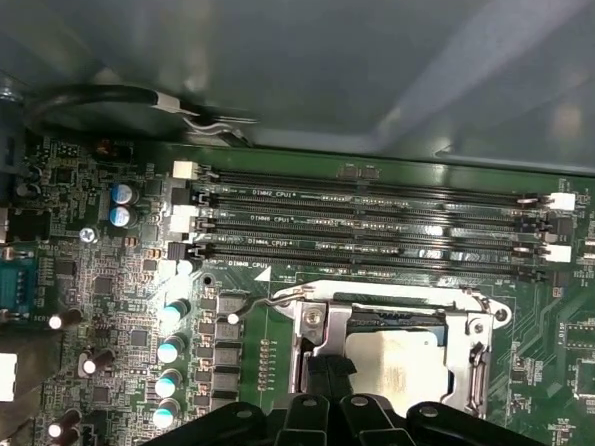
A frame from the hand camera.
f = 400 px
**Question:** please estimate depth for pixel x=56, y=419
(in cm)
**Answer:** About 16.1 centimeters

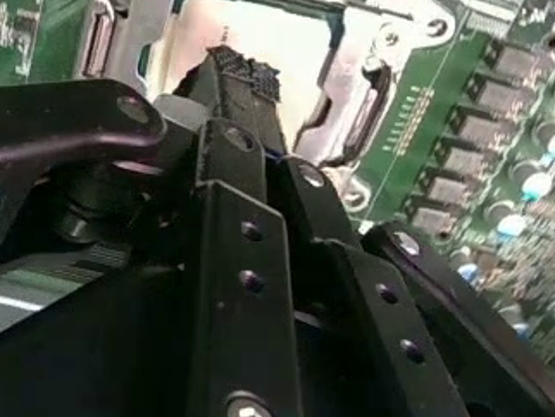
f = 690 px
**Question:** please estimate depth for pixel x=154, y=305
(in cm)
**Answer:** About 8.2 centimeters

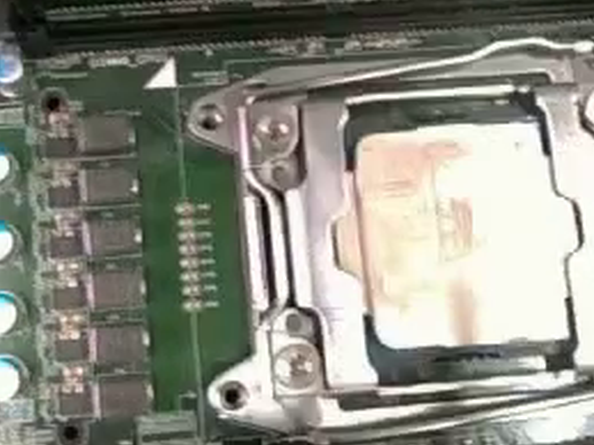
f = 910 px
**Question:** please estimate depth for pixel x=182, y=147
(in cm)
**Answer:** About 18.7 centimeters

